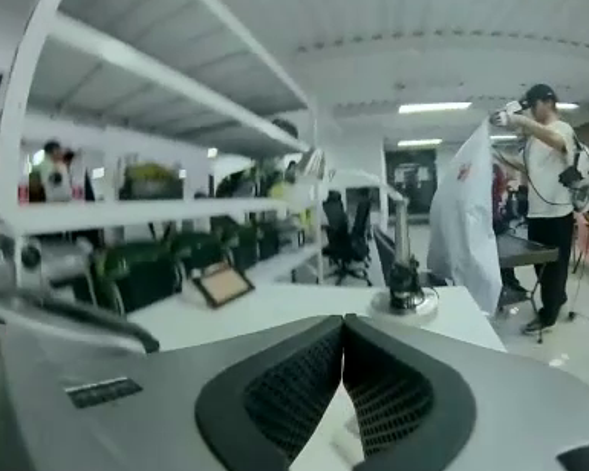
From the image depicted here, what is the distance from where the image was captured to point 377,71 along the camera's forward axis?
2.606 metres

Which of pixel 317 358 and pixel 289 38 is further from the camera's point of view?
pixel 289 38

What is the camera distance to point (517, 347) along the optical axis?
99.8 centimetres

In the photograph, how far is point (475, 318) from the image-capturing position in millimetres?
362

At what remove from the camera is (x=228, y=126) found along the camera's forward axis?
117.1cm

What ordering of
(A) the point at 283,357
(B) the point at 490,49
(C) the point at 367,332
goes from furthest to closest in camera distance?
(B) the point at 490,49
(C) the point at 367,332
(A) the point at 283,357

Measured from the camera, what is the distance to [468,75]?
2.284m

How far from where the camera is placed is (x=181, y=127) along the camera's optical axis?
1174 millimetres

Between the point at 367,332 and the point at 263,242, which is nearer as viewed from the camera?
the point at 367,332

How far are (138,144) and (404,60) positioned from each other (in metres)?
4.900

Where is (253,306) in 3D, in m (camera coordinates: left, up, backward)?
(0.109, -0.184, -0.608)

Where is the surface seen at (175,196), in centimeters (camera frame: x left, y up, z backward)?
(58.5, 17.4, -109.7)

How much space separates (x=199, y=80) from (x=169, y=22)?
0.579 meters

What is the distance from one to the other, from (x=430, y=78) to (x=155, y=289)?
13.096ft

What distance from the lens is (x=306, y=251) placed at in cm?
189.2

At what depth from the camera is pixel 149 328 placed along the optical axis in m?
0.507

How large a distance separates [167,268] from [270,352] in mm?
1006
